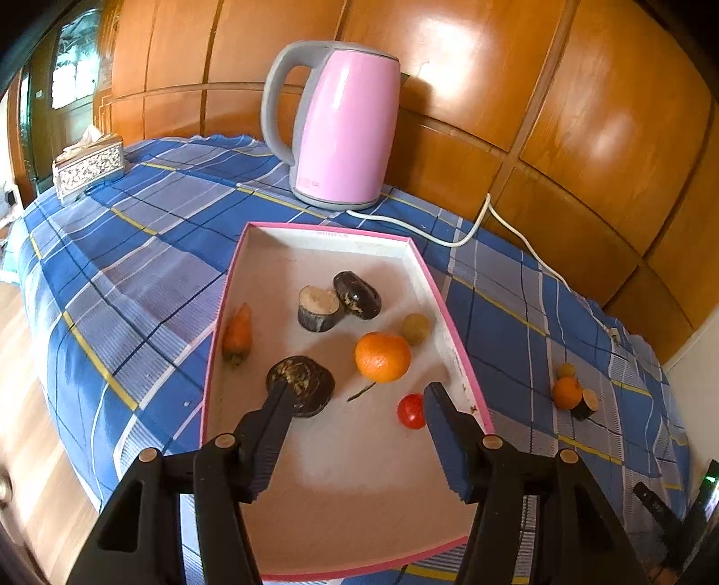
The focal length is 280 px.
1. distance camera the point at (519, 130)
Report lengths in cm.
~34.2 cm.
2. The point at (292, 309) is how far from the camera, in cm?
~23.6 cm.
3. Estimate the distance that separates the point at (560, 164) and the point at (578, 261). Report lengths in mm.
~205 mm.
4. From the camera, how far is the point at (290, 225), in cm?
~27.6 cm.
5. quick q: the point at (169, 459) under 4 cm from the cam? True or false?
False.
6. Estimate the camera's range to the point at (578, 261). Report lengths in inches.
~16.9 in.
